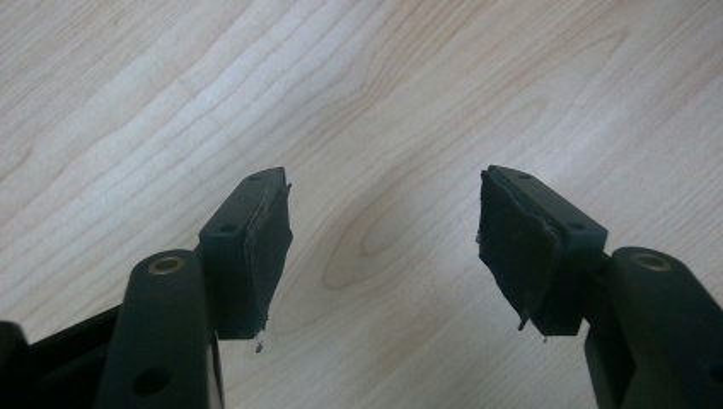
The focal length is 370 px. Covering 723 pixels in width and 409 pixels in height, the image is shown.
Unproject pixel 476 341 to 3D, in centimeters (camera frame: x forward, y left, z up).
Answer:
(16.3, -5.1, -6.1)

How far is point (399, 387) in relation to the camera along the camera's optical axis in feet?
0.533

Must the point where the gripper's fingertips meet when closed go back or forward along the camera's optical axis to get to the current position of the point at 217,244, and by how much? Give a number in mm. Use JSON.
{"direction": "back", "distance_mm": 36}

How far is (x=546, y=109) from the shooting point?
6.53 inches

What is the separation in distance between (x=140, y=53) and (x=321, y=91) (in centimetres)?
8.3

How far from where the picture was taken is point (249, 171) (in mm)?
163

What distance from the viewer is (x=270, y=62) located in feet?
0.539

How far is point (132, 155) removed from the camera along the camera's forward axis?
163mm

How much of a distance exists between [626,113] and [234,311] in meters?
0.183

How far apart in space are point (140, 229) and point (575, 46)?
0.693ft

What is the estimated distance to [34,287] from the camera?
162mm

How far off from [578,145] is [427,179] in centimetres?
7.1

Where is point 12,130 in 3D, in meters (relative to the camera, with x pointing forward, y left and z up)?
(0.163, 0.154, 0.033)

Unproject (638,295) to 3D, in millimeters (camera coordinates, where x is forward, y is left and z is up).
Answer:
(63, -47, -16)

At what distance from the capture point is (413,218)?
164mm

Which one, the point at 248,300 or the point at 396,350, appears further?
the point at 396,350

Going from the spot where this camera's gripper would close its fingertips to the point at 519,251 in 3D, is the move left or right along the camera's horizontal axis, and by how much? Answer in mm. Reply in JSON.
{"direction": "right", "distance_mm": 28}

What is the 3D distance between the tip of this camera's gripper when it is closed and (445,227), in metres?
0.060

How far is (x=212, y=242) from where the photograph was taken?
75mm

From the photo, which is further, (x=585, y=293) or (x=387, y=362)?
(x=387, y=362)

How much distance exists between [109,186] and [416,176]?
0.136 m

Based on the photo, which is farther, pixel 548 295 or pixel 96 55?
pixel 96 55

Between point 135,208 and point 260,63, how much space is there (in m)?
0.085

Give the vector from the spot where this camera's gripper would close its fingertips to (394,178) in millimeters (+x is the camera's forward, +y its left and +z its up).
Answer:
(52, -5, 14)

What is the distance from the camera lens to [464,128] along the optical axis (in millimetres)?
165
